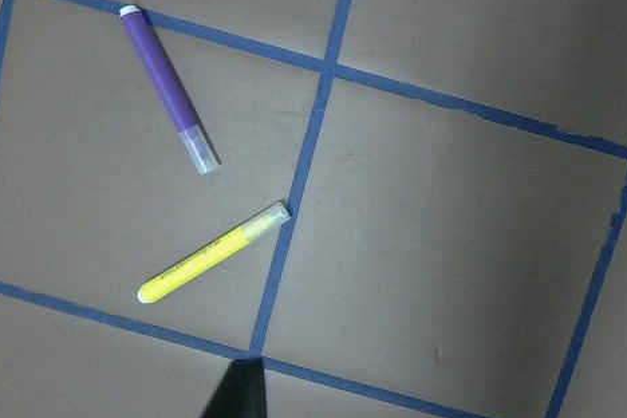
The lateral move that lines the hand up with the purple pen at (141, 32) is 20.4 cm to the left.
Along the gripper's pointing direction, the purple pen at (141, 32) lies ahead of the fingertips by 30.2 cm.
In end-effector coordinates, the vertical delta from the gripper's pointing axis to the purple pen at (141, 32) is 10.6 cm up.
